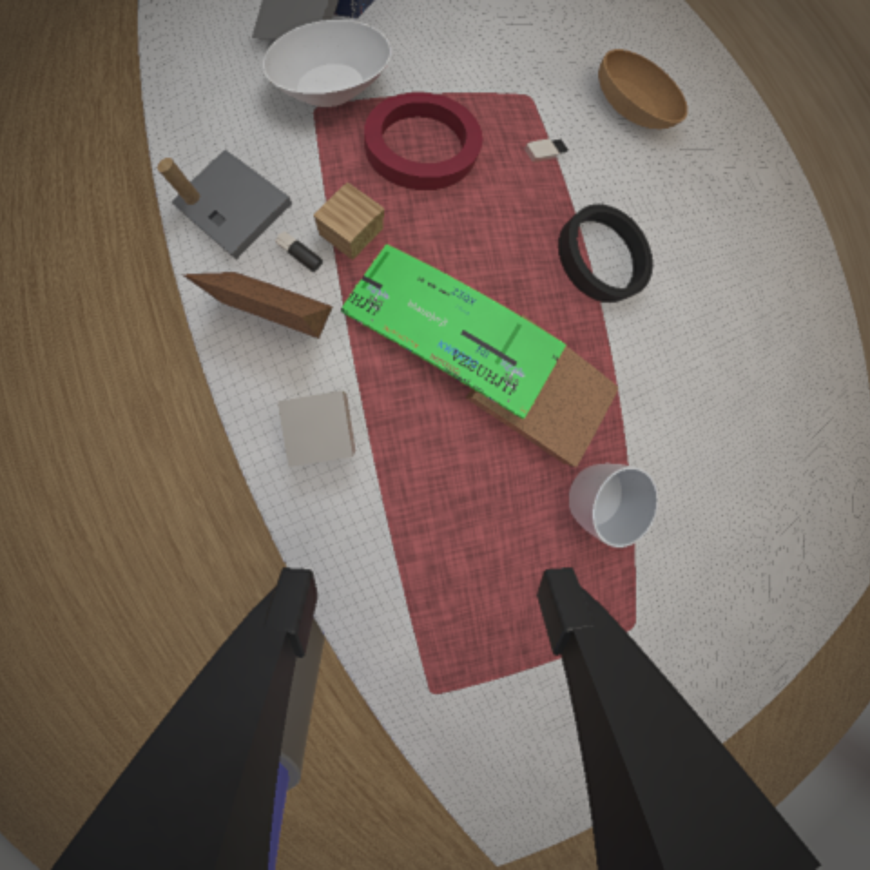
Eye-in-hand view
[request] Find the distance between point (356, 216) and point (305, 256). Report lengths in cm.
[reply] 5.4
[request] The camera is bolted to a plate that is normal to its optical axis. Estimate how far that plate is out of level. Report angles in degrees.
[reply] 9
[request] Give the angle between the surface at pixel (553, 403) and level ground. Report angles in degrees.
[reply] 0
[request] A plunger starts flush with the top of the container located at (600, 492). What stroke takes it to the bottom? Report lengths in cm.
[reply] 5.0
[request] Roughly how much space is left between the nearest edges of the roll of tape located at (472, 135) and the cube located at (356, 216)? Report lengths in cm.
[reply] 4.1
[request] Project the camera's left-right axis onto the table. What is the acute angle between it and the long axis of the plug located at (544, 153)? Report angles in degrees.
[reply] 26
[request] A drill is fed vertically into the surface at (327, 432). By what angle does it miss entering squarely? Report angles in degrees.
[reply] 0
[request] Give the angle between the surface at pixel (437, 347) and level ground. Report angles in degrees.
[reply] 11
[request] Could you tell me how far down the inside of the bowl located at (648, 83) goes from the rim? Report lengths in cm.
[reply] 3.9
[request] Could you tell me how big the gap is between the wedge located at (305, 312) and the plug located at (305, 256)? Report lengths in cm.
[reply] 2.0
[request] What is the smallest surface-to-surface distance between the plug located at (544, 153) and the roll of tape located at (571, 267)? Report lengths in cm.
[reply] 6.6
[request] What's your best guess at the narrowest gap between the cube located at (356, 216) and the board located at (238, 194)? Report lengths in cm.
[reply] 4.1
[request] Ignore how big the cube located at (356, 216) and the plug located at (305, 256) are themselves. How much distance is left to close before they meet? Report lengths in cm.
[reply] 1.6
